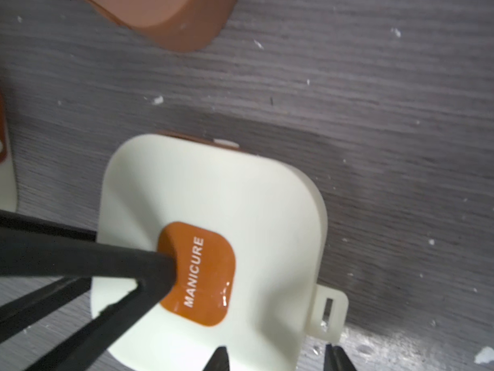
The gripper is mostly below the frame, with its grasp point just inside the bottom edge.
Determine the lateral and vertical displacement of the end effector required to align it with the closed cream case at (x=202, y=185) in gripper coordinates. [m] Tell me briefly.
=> Move 0.036 meters to the left and 0.043 meters up.
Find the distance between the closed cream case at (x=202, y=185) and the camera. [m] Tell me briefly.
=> Around 0.112 meters.
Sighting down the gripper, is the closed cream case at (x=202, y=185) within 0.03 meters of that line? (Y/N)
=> N.
